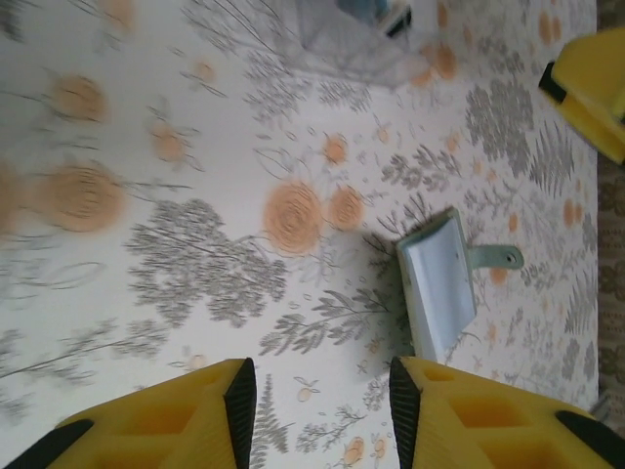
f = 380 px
How much reach is still needed along the approach axis to get level with the card holder at [439, 282]? No need to be exact.
Answer: ~18 centimeters
Determine if the card holder at [439, 282] is positioned left of the end effector. Return a boolean.
Answer: false
